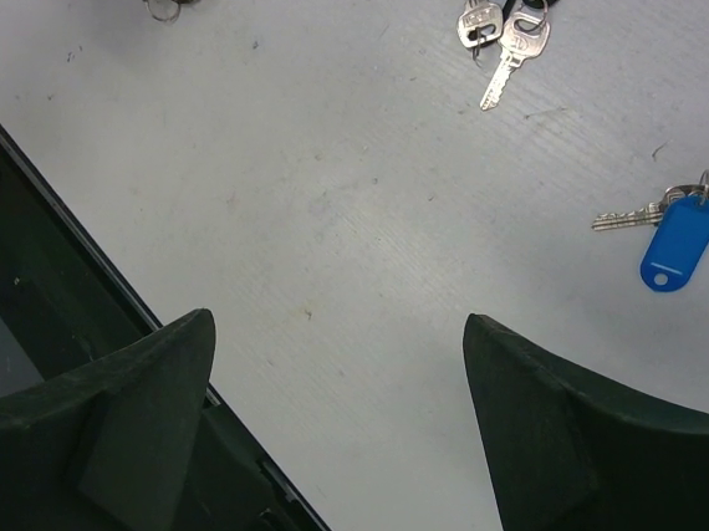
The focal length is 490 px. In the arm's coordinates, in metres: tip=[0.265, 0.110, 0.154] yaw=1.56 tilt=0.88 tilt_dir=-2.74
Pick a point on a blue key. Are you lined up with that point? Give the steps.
Blue key: pixel (689, 221)
Going straight down, the gripper lands at: (457, 275)
Offset right in the image ≈ 0.113 m
Offset up in the image ≈ 0.032 m
Image right, in the arm's axes = (cos(yaw), sin(yaw)) = (cos(1.56), sin(1.56)) = (0.011, 1.000)
Image up, in the arm's axes = (-sin(yaw), cos(yaw)) = (-1.000, 0.011)
Move = offset right · image right + offset up · image up = 0.113 · (0.011, 1.000) + 0.032 · (-1.000, 0.011) = (-0.031, 0.113) m
New position = tip + move = (0.265, 0.110) + (-0.031, 0.113) = (0.234, 0.223) m
Distance to move = √((-0.031)² + 0.113²) = 0.117 m
Lined up (within 0.02 m)? 0.117 ≥ 0.02, so no
